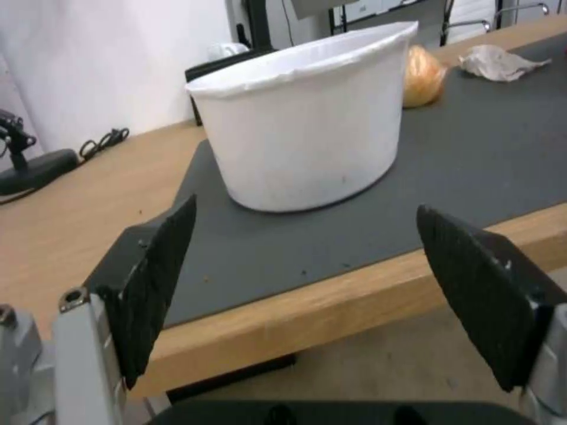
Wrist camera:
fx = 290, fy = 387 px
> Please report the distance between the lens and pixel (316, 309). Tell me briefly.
In camera coordinates, pixel (316, 309) has a depth of 17.8 cm.
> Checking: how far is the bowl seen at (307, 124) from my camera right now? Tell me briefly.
The bowl seen at (307, 124) sits 20.8 cm from the camera.
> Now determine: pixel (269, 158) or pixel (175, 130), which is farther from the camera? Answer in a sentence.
Ranking pixel (269, 158) and pixel (175, 130) by depth, the farther comes out as pixel (175, 130).
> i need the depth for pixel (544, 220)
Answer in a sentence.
From where the picture was taken, pixel (544, 220) is about 17.8 cm away.
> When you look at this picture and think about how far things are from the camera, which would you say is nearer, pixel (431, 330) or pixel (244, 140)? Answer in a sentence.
Of pixel (431, 330) and pixel (244, 140), the shallower in depth is pixel (244, 140).
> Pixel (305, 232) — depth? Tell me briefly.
The camera is separated from pixel (305, 232) by 23.0 cm.
